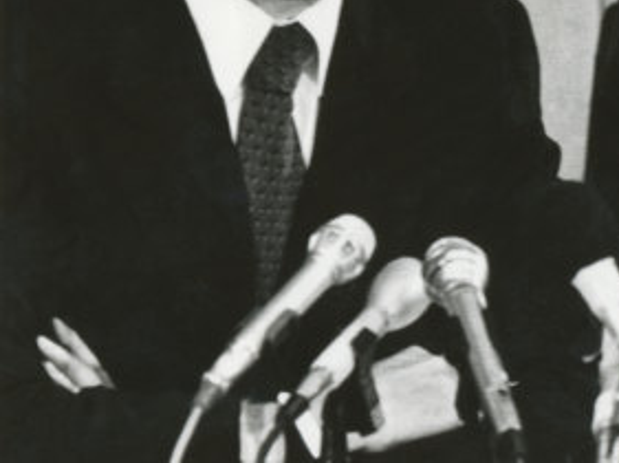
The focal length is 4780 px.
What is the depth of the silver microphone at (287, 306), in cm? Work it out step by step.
Edges: (368, 223), (192, 401)
Real size across the view ≈ 13.9 cm
Size in the image = √((368 - 192)² + (401 - 223)²) = 250 px
Distance = focal length · real size / size in the image = 4780 · 13.9 / 250 = 265.8 cm
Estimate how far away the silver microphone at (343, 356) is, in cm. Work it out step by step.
Edges: (423, 268), (282, 408)
Real size across the view ≈ 11.1 cm
Size in the image = √((423 - 282)² + (408 - 268)²) = 199 px
Distance = focal length · real size / size in the image = 4780 · 11.1 / 199 = 266.6 cm
